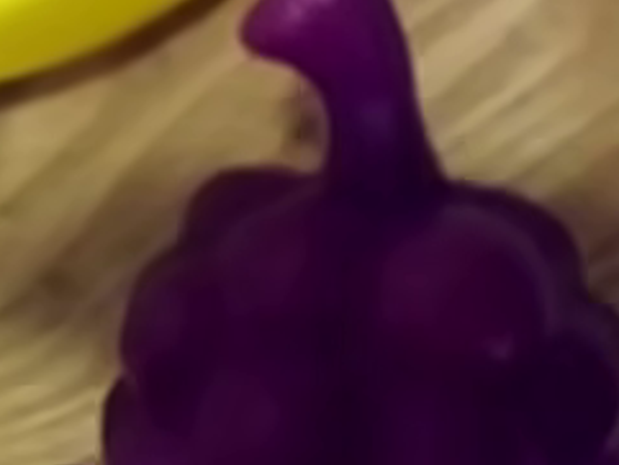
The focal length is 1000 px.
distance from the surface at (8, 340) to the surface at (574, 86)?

0.123 metres

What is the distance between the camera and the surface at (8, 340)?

0.200 metres

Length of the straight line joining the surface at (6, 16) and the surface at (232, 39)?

0.046 metres

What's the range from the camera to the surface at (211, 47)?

0.185 metres

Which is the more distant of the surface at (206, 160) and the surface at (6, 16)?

the surface at (206, 160)

